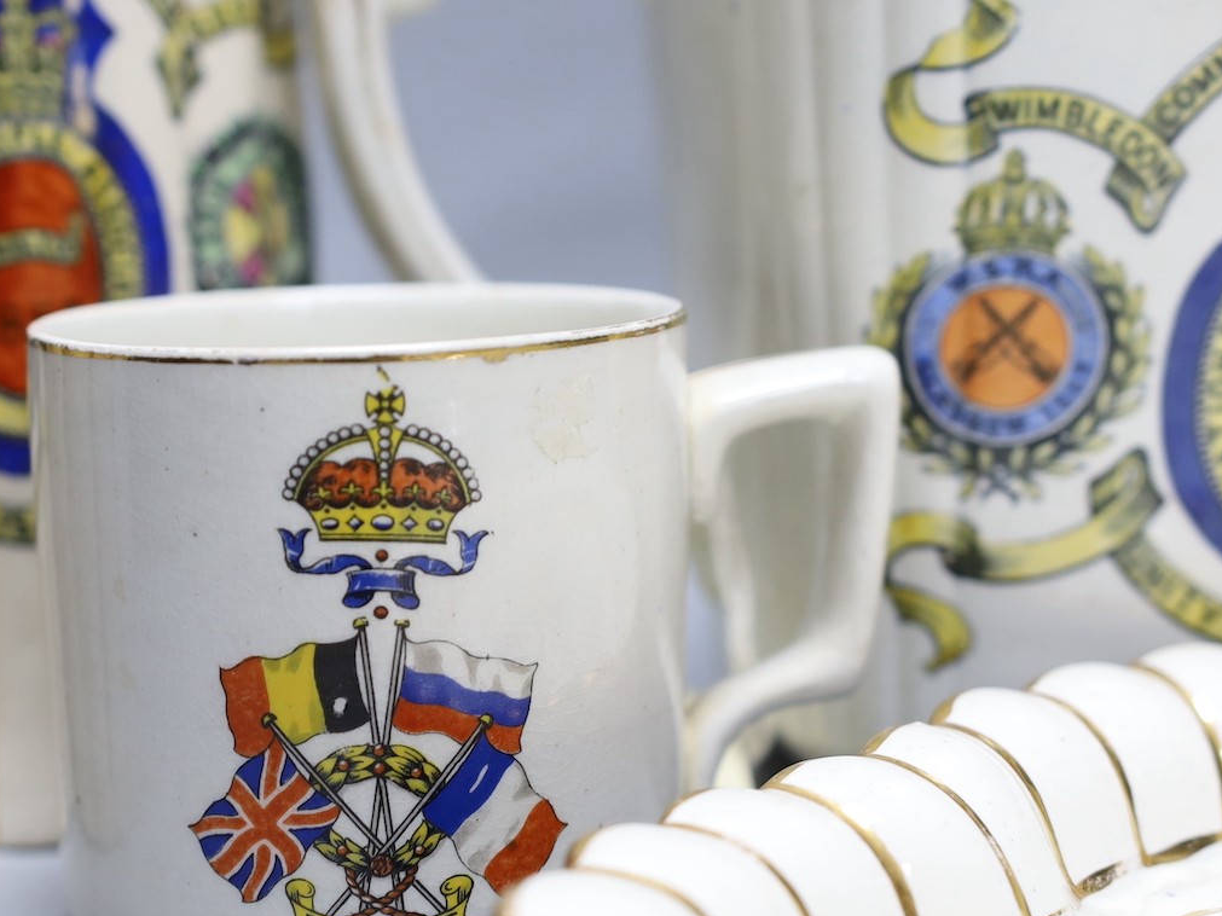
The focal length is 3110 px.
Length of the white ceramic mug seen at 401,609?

Looks like 108 millimetres.

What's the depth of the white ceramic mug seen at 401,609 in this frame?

It's roughly 360 millimetres from the lens.

